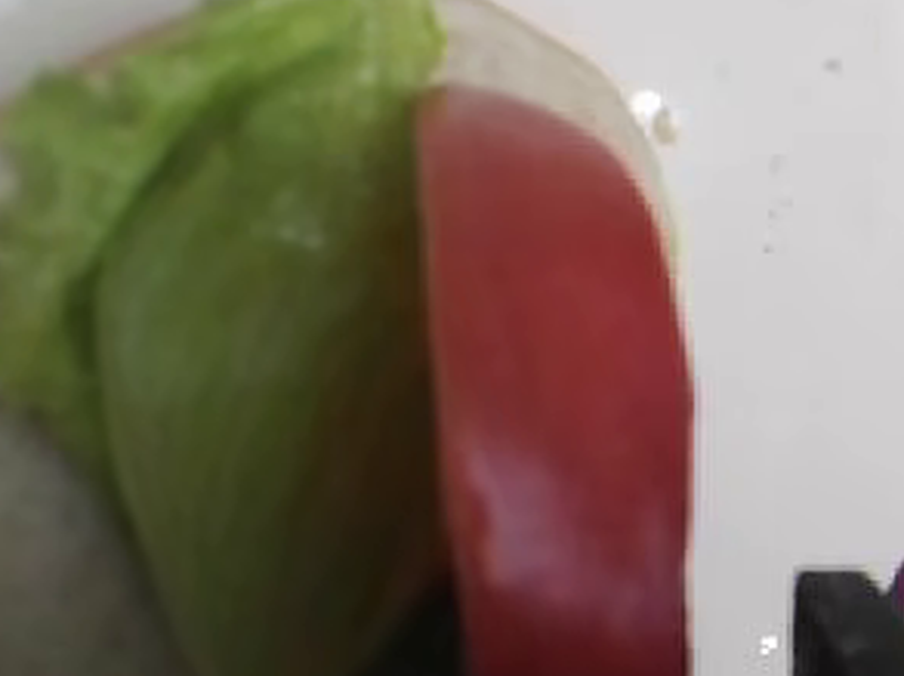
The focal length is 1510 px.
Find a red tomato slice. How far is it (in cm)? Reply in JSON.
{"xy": [559, 353], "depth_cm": 9.7}
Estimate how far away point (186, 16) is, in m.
0.128
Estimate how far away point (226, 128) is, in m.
0.120
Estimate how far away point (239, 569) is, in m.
0.123
